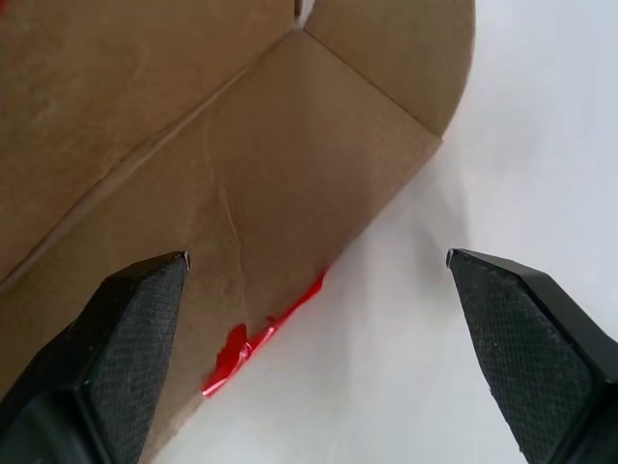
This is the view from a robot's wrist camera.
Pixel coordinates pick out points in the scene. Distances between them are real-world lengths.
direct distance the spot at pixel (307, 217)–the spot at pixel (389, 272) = 32 millimeters.
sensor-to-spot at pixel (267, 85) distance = 138 millimeters.
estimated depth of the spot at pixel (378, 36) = 125 millimeters.
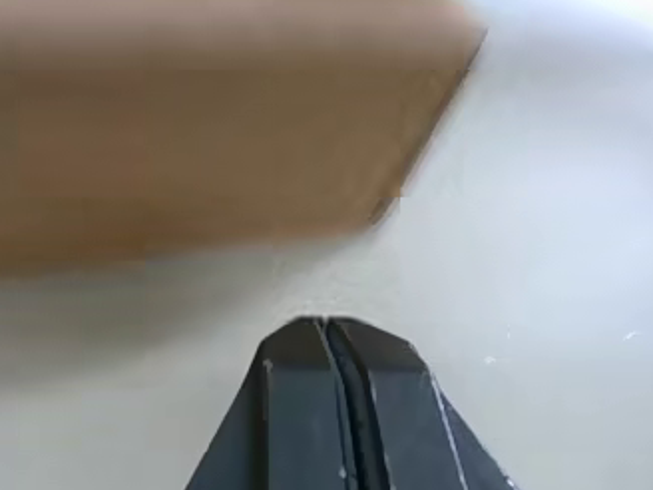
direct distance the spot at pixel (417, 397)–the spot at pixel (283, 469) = 15 millimeters.
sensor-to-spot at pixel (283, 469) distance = 63 millimeters.
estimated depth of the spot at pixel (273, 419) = 67 millimeters.
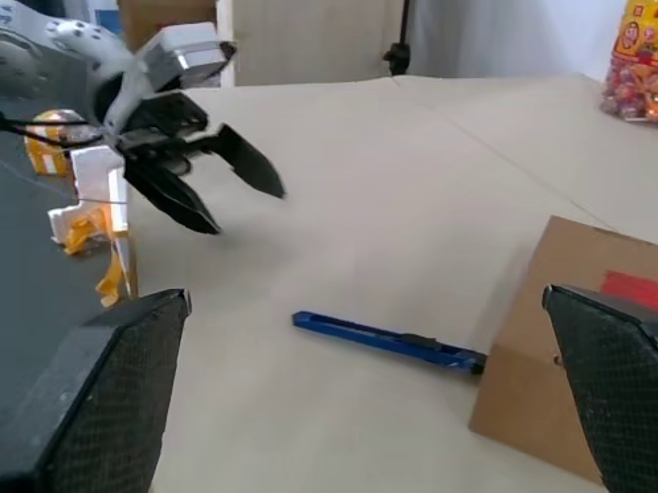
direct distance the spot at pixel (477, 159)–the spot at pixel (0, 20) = 471 millimeters.
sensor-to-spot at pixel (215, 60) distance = 309 millimeters.
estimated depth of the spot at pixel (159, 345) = 88 millimeters.
